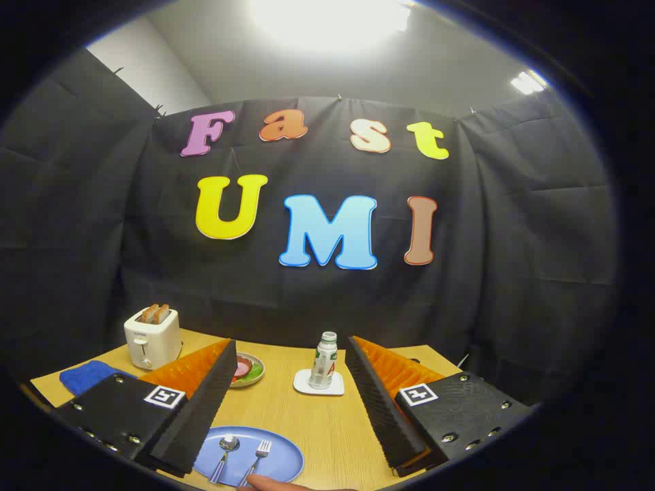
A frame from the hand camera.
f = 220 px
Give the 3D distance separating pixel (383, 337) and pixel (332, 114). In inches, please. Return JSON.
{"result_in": 34.2}
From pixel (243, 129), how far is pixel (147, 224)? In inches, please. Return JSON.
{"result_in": 21.1}
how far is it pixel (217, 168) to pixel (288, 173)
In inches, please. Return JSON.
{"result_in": 9.7}
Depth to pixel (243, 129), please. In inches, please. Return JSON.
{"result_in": 25.8}
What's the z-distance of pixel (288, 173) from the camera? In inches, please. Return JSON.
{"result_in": 25.5}
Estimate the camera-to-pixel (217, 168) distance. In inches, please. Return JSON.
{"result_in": 25.3}
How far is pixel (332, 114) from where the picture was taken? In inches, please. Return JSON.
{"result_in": 26.2}
